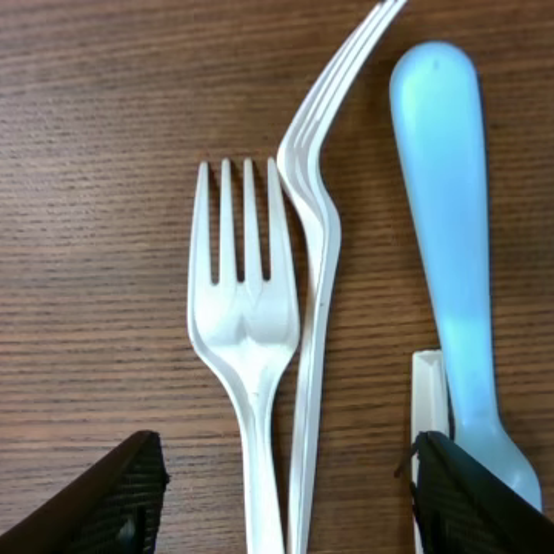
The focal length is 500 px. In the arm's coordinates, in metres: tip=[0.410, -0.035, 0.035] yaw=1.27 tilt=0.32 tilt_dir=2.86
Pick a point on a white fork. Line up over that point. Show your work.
White fork: at (248, 325)
Spot straight below the gripper: (291, 377)
Offset right in the image ≈ -0.010 m
Offset up in the image ≈ 0.017 m
Image right, in the arm's axes = (cos(yaw), sin(yaw)) = (cos(1.27), sin(1.27)) = (0.296, 0.955)
Image up, in the arm's axes = (-sin(yaw), cos(yaw)) = (-0.955, 0.296)
Move = offset right × image right + offset up × image up = -0.010 × (0.296, 0.955) + 0.017 × (-0.955, 0.296) = (-0.019, -0.005) m
Target = tip + move = (0.410, -0.035) + (-0.019, -0.005) = (0.391, -0.040) m
Distance to move = √((-0.019)² + (-0.005)²) = 0.01965 m
Lined up before the move (within 0.02 m)? 0.01965 < 0.02, so yes
